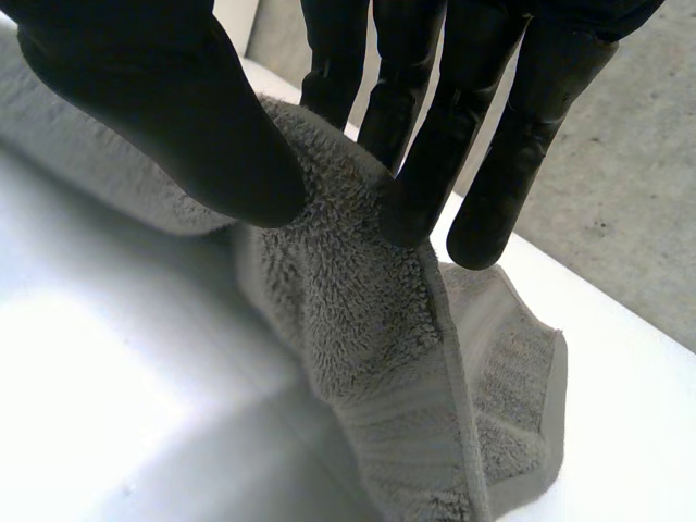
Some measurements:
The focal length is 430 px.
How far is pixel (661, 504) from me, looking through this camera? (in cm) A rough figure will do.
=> about 33 centimetres
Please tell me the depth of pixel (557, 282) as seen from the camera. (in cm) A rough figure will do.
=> about 58 centimetres
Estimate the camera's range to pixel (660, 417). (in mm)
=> about 419 millimetres
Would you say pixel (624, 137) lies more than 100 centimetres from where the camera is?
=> no
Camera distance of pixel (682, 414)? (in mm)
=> about 435 millimetres
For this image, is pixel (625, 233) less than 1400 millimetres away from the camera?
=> yes
